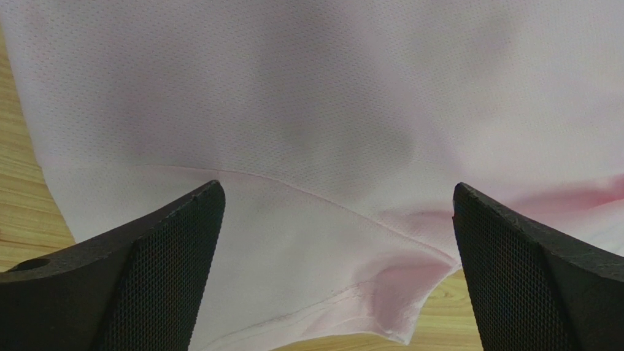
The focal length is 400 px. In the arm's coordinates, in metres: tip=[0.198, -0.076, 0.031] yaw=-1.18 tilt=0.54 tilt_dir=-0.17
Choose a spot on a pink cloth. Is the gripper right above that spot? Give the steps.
Pink cloth: at (337, 61)
Going straight down, the gripper lands at: (318, 158)
Error right in the image ~ 0.008 m
Error up in the image ~ 0.042 m
Image right, in the arm's axes = (cos(yaw), sin(yaw)) = (cos(-1.18), sin(-1.18)) = (0.381, -0.925)
Image up, in the arm's axes = (-sin(yaw), cos(yaw)) = (0.925, 0.381)
Move = error right * image right + error up * image up = 0.008 * (0.381, -0.925) + 0.042 * (0.925, 0.381) = (0.042, 0.009) m
New position = tip + move = (0.198, -0.076) + (0.042, 0.009) = (0.240, -0.067) m
Distance to move = sqrt(0.042**2 + 0.009**2) = 0.043 m
Lined up (within 0.02 m)? 0.043 >= 0.02, so no
